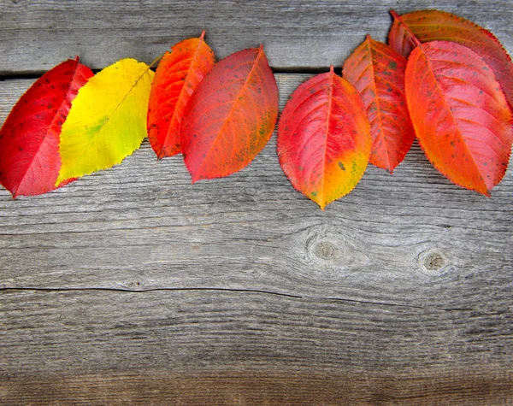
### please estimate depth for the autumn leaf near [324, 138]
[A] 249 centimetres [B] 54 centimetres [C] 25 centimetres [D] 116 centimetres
C

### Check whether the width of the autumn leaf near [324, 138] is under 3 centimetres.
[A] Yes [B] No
B

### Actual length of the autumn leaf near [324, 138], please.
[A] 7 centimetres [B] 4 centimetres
A

